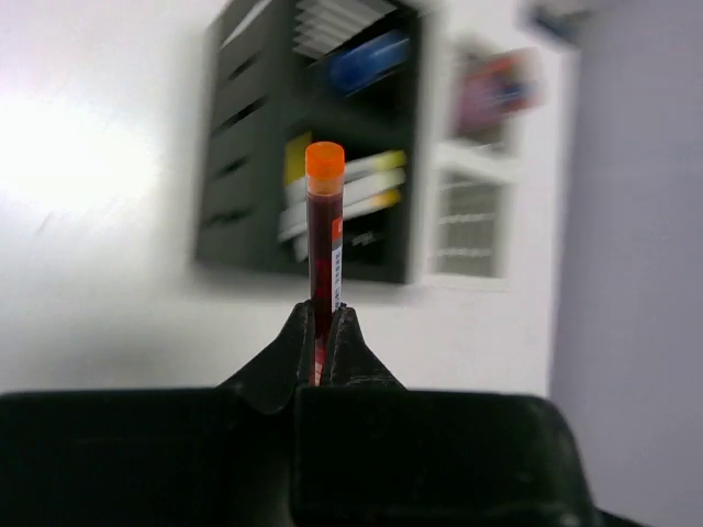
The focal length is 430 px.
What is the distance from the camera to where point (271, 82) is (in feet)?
0.758

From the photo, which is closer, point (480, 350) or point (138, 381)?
point (138, 381)

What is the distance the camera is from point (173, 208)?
1.074 feet

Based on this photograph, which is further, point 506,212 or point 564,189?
point 564,189

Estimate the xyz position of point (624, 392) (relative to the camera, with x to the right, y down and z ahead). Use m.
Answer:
(0.381, 0.169, 0.578)

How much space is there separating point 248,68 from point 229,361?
224 mm

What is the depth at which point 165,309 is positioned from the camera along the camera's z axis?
1.071ft

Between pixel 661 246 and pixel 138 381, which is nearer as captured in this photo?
pixel 138 381

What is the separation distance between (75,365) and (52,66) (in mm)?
201

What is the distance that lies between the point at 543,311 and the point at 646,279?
13.3cm

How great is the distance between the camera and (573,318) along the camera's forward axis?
0.636 meters

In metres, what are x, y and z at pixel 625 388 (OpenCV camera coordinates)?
(0.383, 0.163, 0.578)

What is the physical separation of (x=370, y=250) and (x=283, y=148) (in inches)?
3.48

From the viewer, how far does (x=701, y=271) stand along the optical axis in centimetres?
51.7

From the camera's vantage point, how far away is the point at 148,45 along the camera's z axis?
12.35 inches

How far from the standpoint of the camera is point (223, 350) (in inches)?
13.90

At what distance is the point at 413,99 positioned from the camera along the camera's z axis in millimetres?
288
